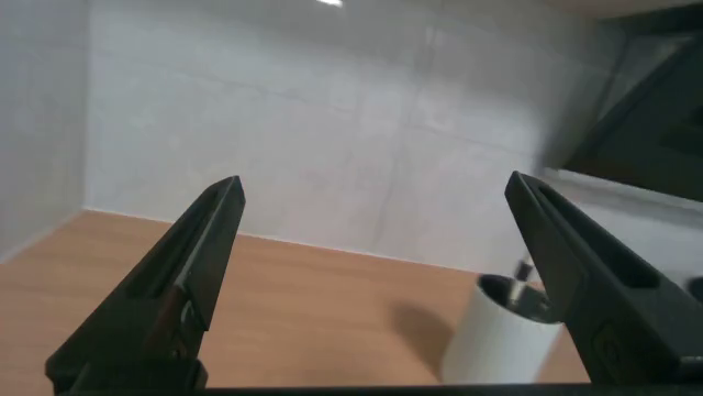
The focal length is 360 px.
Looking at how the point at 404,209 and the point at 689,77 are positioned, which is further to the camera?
the point at 404,209

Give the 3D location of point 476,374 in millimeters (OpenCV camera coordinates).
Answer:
(203, 280, 578)

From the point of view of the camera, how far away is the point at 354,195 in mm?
1002

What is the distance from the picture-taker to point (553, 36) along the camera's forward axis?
36.52 inches

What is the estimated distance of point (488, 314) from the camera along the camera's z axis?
0.564m

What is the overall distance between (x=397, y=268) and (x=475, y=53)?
2.023ft

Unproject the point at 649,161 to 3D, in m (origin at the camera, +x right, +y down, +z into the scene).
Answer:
(0.690, -0.095, 0.817)

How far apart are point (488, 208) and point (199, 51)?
0.893 m

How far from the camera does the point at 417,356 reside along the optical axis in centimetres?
68.4

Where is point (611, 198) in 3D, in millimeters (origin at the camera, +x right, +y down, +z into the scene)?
(792, -11, 1078)

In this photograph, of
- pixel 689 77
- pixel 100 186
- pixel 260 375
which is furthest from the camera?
pixel 100 186

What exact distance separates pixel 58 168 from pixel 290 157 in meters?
0.500

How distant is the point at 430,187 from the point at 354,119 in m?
0.297

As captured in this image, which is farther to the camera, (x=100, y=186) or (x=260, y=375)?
(x=100, y=186)

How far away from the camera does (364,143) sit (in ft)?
3.126

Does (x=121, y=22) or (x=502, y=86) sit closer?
(x=121, y=22)

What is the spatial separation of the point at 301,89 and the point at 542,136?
69.7 centimetres

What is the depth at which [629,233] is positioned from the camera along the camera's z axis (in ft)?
3.746

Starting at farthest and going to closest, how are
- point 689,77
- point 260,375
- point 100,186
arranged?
point 100,186, point 689,77, point 260,375

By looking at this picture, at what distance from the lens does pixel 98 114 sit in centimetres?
82.6

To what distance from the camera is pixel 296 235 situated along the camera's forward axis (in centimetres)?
101.9

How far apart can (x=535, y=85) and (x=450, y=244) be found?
511 mm

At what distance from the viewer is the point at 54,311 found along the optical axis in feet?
1.792
